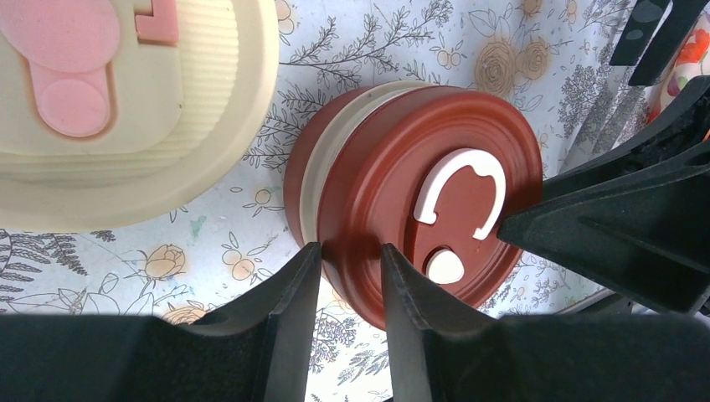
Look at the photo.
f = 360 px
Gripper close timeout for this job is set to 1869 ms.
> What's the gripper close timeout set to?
It's set to 1869 ms.
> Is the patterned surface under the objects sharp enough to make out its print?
Yes, the line-drawn flowers and leaves on it are clear enough to make out.
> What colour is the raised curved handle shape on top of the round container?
It's white.
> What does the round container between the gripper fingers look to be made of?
It looks like smooth moulded plastic.
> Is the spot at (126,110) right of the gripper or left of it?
The spot at (126,110)? left.
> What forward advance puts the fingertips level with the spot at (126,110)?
The spot at (126,110) is 0.5 centimeters ahead.
